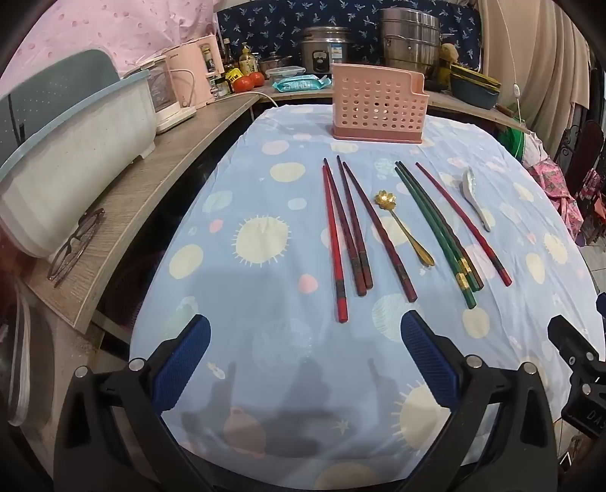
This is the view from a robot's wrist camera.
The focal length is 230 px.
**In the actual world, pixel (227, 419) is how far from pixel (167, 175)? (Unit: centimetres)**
Somewhere around 32.4 cm.

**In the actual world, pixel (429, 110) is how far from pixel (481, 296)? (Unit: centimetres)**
Somewhere around 71.6 cm.

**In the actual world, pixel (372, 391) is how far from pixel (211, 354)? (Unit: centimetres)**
Somewhere around 13.5 cm.

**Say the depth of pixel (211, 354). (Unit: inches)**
Somewhere near 6.8 in.

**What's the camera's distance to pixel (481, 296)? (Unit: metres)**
It's about 0.182 m away.

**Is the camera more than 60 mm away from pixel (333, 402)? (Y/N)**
Y

